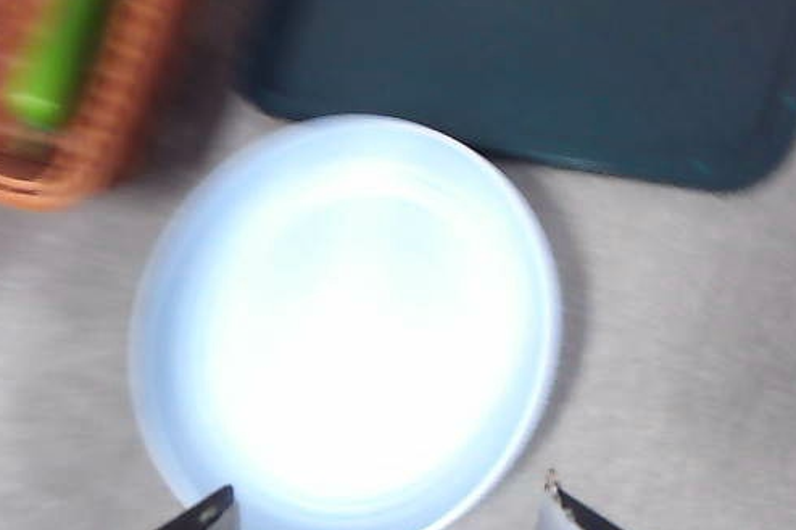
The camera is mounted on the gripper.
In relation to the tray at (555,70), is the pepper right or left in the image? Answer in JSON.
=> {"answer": "left"}
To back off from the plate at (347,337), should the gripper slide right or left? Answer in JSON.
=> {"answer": "right"}
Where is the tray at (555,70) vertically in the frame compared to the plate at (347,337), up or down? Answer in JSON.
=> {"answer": "up"}
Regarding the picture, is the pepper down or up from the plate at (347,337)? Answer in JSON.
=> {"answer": "up"}
